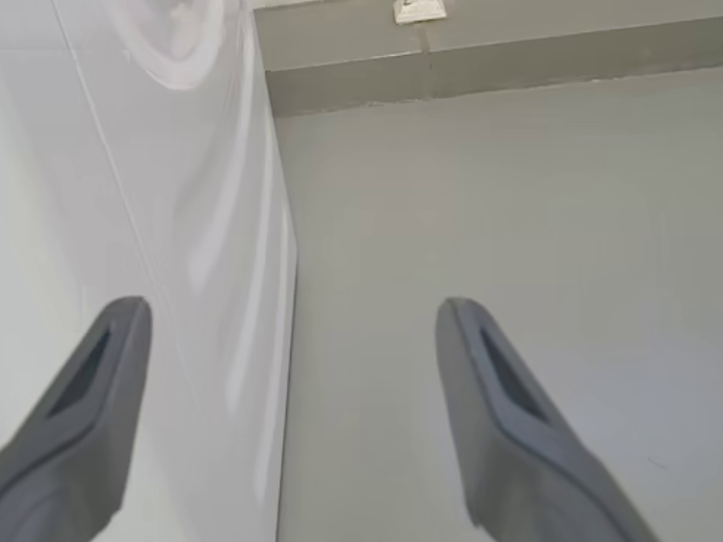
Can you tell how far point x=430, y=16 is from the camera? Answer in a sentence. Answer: In this image, the depth of point x=430, y=16 is roughly 974 millimetres.
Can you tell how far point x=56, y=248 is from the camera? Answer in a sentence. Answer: In this image, the depth of point x=56, y=248 is roughly 210 millimetres.
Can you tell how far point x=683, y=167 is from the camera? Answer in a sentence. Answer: In this image, the depth of point x=683, y=167 is roughly 819 millimetres.
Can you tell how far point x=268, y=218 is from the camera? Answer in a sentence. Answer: In this image, the depth of point x=268, y=218 is roughly 573 millimetres.
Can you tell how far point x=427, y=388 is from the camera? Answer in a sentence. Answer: In this image, the depth of point x=427, y=388 is roughly 613 millimetres.
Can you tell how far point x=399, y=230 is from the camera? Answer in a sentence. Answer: In this image, the depth of point x=399, y=230 is roughly 782 millimetres.
